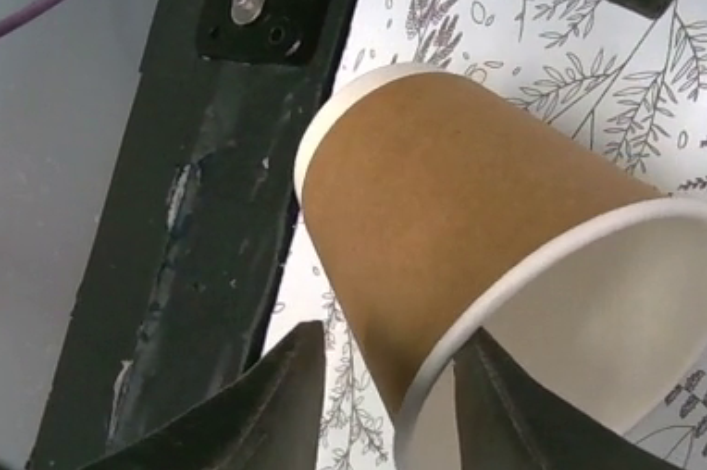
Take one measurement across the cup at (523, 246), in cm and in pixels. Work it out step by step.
Real size ≈ 7.1 cm
Endpoints: (345, 314), (664, 194)
Apparent size = √((664 − 345)² + (314 − 194)²) = 341 px
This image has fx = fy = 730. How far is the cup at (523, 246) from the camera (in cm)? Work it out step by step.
Depth = focal length × real size / apparent size = 730 × 7.1 / 341 = 15.2 cm
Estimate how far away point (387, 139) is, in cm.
16.5
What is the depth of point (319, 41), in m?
0.293
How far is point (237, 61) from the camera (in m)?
0.315
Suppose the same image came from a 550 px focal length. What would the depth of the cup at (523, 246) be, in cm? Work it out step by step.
Depth = focal length × real size / apparent size = 550 × 7.1 / 341 = 11.5 cm
